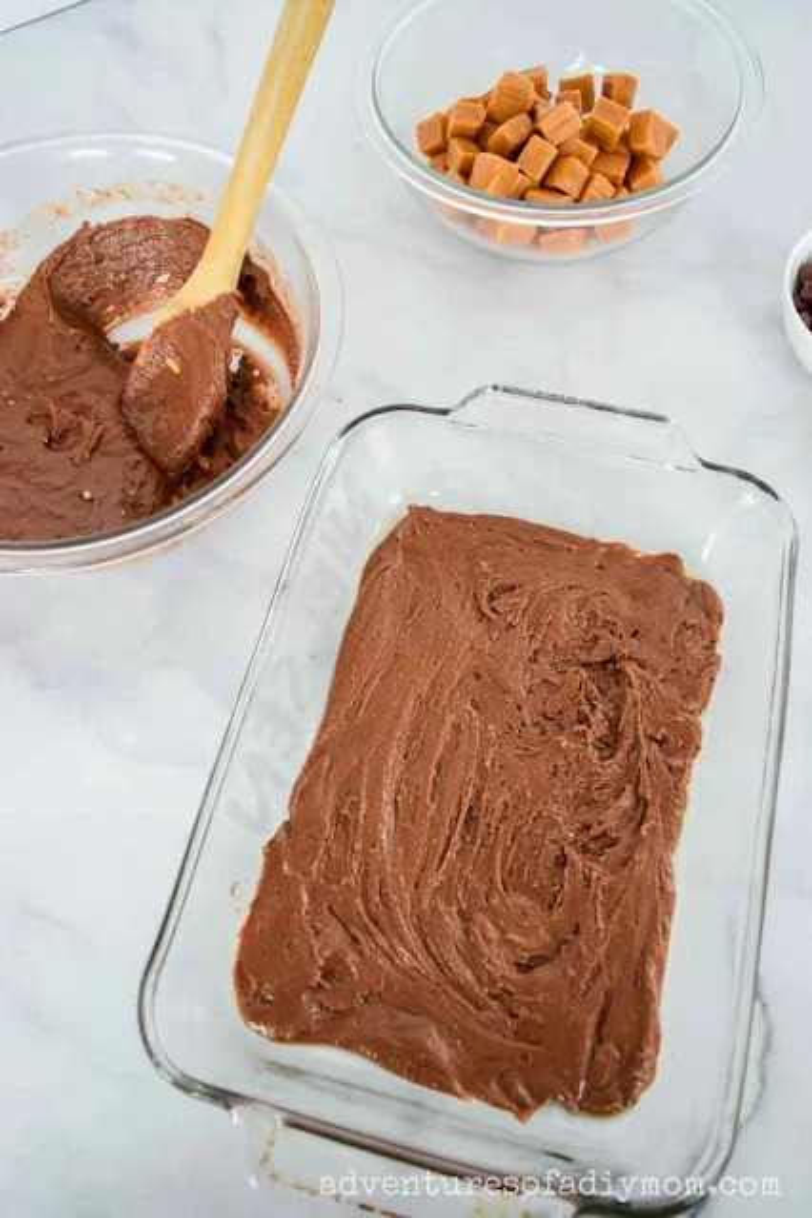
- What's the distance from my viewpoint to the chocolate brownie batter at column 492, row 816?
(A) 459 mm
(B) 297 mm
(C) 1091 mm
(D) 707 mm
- D
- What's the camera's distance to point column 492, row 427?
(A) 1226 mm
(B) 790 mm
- B
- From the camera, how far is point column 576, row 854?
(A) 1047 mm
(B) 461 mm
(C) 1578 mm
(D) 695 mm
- D
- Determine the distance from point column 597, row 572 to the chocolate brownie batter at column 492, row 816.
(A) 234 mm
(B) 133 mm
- B
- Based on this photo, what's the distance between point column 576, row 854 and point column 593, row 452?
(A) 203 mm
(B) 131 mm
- A
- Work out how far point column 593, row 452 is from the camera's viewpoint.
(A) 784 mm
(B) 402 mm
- A
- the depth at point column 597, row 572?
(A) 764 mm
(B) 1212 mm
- A
